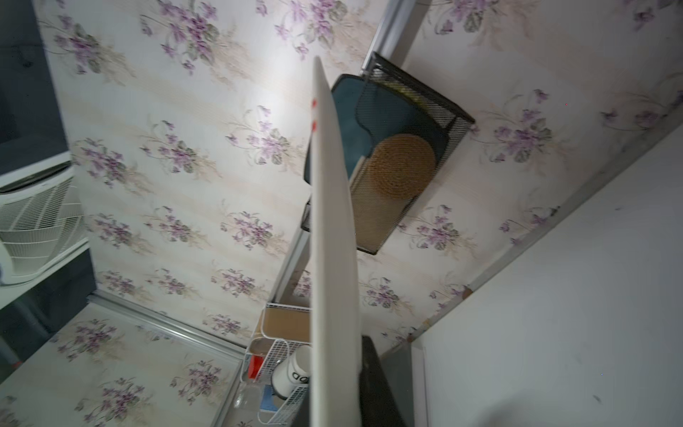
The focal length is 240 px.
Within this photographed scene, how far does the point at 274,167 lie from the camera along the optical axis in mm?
506

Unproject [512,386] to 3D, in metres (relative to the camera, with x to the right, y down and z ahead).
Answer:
(0.255, 0.247, 0.363)

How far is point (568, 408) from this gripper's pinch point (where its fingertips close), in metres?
0.379

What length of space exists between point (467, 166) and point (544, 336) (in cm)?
27.2

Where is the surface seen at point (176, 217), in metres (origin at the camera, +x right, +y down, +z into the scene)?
(-0.431, 0.014, 0.616)

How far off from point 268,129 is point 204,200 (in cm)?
25.2

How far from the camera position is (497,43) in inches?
13.34

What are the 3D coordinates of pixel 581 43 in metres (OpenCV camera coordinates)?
(0.328, -0.218, 0.330)

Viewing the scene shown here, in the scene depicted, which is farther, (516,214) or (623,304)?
(516,214)

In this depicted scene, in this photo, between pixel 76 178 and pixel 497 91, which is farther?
pixel 76 178

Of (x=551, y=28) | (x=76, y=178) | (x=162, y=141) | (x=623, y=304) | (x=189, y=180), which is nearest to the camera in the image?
(x=623, y=304)

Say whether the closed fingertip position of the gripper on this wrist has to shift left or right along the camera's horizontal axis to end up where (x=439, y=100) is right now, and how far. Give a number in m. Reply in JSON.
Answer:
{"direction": "right", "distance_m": 0.123}

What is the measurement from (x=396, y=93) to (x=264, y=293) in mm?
642

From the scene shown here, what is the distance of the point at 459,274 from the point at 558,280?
20.6cm

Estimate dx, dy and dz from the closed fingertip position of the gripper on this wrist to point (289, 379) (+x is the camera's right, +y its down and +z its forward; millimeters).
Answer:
(-132, 322, 476)

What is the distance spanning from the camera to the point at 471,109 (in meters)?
0.386

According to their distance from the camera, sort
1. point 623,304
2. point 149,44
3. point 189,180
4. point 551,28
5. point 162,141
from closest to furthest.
point 623,304 < point 551,28 < point 149,44 < point 162,141 < point 189,180

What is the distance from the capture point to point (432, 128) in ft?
1.077

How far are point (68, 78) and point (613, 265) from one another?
0.948 metres

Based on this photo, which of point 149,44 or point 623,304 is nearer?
point 623,304

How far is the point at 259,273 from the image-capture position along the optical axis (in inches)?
27.01

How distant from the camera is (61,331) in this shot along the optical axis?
0.734 meters

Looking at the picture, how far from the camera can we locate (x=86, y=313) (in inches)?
30.94

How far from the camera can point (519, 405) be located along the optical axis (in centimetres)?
34.4

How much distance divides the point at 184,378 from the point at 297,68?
94.6 cm

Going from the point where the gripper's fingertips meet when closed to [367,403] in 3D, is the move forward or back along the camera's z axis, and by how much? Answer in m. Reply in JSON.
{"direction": "back", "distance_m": 0.032}

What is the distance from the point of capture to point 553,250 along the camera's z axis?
39.1 cm
